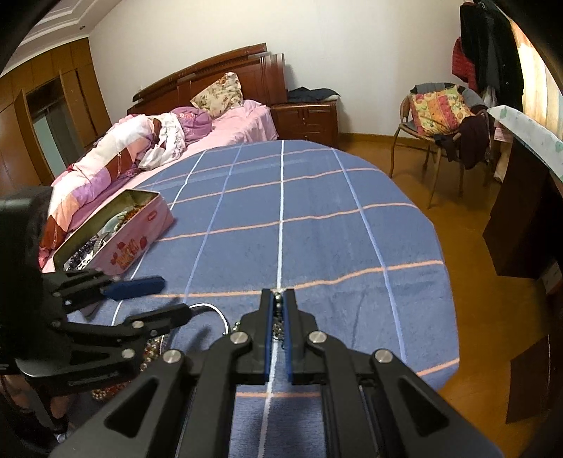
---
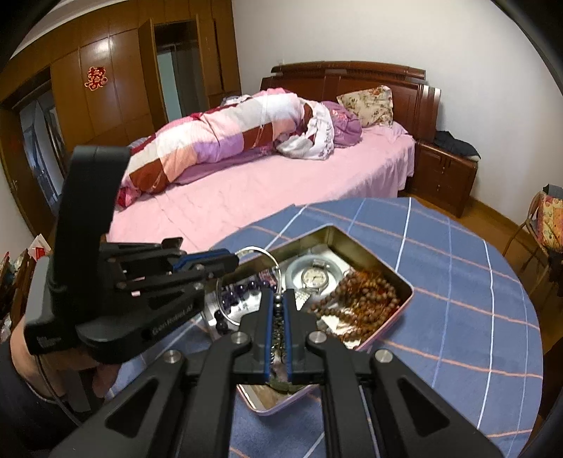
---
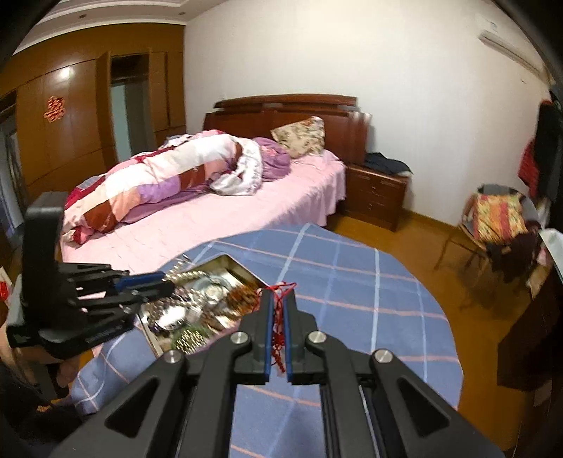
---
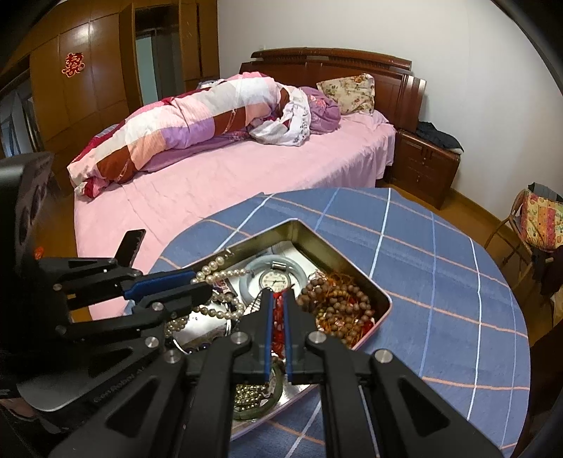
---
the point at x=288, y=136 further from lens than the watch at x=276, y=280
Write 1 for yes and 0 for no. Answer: 1
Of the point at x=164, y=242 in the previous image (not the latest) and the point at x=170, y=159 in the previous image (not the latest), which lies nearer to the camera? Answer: The point at x=164, y=242 in the previous image (not the latest), by the look of it.
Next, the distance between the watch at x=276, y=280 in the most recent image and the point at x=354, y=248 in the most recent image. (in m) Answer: 0.12 metres
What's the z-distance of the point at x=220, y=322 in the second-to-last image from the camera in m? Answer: It's 0.32 metres away.
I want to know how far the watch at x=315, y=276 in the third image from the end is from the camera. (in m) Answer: The watch at x=315, y=276 in the third image from the end sits about 0.27 metres away.
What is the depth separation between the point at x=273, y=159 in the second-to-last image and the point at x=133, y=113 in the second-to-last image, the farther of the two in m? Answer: 1.09 metres more distance.
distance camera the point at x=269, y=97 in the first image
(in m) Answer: About 1.55 metres from the camera.
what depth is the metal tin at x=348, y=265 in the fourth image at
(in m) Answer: Approximately 0.20 metres.
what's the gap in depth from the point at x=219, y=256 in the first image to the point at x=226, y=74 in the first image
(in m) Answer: My estimate is 1.20 metres.
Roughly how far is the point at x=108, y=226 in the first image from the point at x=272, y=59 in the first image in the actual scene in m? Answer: approx 1.84 metres
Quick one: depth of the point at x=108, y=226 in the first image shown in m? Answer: Maybe 0.31 metres.
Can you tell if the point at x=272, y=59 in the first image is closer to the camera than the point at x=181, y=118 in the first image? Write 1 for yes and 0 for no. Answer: 0
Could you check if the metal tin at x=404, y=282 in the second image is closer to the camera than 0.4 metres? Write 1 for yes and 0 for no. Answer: 1
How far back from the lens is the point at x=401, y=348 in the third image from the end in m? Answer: Looks like 0.19 metres.
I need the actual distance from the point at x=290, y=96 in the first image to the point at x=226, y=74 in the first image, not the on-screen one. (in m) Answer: 0.60 metres or so.
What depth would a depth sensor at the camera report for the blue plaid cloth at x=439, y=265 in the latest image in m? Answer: Close to 0.24 metres.
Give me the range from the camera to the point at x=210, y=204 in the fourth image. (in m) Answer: Looks like 0.59 metres.
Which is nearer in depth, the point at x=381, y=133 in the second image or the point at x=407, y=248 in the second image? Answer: The point at x=407, y=248 in the second image sits closer.
